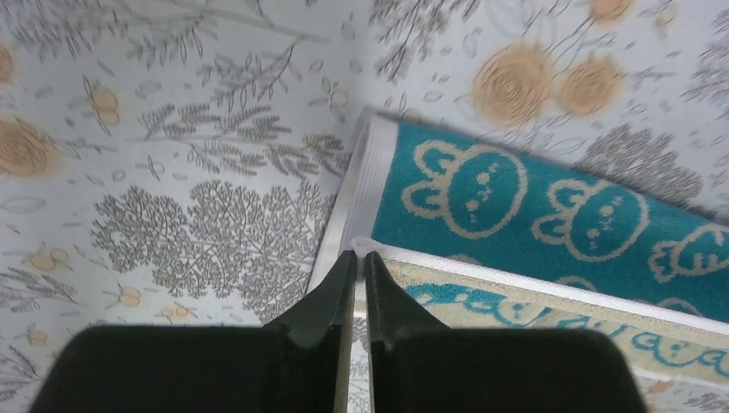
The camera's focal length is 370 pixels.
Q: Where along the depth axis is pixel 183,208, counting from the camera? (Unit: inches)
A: approx. 7.7 inches
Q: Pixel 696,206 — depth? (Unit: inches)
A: approx. 9.1 inches
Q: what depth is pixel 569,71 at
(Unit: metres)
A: approx. 0.182 metres
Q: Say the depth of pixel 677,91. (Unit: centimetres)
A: approx. 19.2 centimetres
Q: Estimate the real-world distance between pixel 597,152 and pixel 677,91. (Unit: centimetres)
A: approx. 4.7 centimetres
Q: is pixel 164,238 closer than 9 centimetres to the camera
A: no
